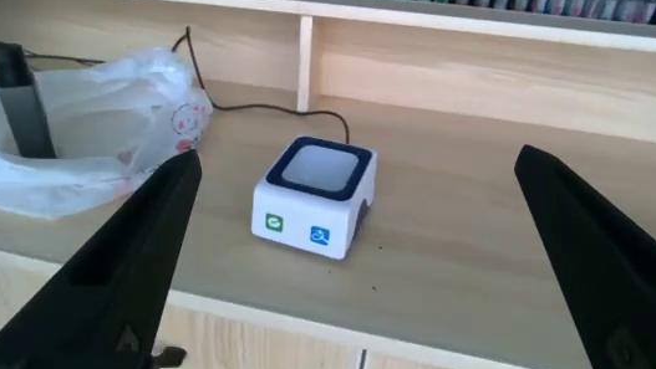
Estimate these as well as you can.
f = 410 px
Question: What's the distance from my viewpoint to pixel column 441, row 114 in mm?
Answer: 694 mm

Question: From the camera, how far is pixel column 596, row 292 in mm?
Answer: 85 mm

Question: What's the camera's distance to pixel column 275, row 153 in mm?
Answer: 548 mm

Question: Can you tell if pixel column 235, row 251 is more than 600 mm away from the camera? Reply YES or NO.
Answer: NO

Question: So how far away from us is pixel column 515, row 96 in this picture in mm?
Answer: 673 mm

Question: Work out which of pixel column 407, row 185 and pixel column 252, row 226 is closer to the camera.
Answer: pixel column 252, row 226

